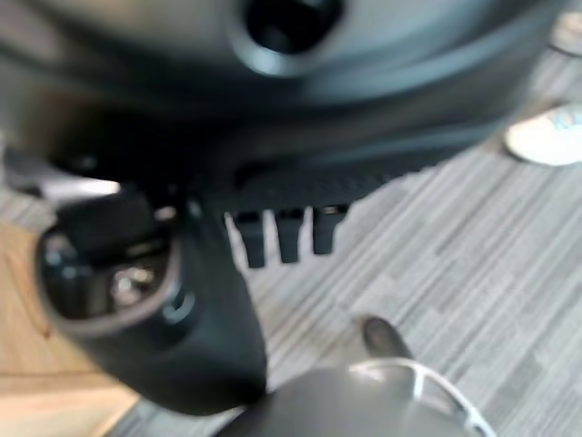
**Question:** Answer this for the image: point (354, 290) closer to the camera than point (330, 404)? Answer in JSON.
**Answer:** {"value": false}

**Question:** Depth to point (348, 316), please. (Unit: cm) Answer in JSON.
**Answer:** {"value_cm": 57.1}

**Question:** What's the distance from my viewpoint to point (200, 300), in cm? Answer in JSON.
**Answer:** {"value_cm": 6.1}

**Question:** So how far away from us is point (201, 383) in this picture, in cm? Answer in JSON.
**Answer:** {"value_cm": 7.0}

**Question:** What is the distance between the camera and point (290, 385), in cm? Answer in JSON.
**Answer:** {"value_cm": 9.8}

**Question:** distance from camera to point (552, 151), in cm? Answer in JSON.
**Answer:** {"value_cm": 57.2}

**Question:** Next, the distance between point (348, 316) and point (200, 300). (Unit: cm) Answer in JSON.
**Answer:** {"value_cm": 55.5}

